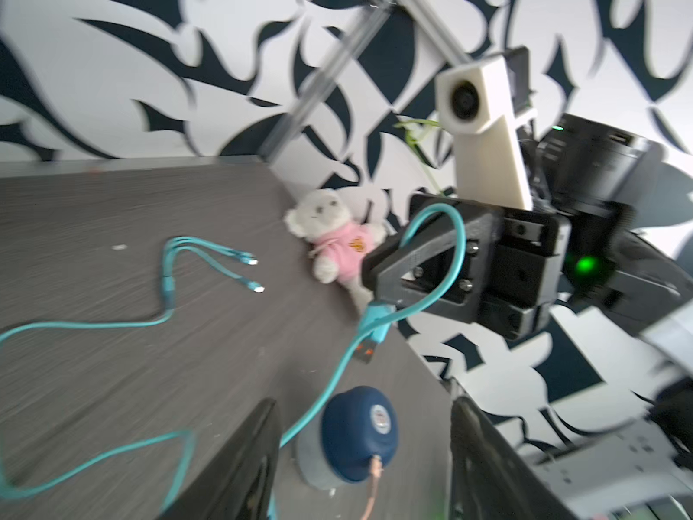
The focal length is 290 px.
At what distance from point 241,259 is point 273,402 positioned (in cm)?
42.7

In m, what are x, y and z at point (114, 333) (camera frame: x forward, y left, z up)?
(0.317, 0.240, -0.071)

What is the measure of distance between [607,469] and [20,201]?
739 millimetres

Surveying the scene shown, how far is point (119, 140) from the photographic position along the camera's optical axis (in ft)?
1.44

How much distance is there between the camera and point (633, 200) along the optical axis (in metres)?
0.19

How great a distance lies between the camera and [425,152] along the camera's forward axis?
641 mm

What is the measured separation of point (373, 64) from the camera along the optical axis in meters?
0.63

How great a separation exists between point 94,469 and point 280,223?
17.88 inches

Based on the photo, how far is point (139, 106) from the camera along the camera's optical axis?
16.57 inches

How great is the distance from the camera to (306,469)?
35.5cm

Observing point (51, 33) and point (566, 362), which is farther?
point (566, 362)

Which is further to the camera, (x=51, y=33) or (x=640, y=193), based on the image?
(x=51, y=33)

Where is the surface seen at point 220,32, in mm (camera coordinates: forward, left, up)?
(419, 181, 308)

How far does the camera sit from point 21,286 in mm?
287

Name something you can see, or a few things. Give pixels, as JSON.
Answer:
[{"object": "dangling plug", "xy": [370, 344]}]

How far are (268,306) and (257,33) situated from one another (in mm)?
413

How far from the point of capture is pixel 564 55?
0.49m

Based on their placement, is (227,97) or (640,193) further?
(227,97)
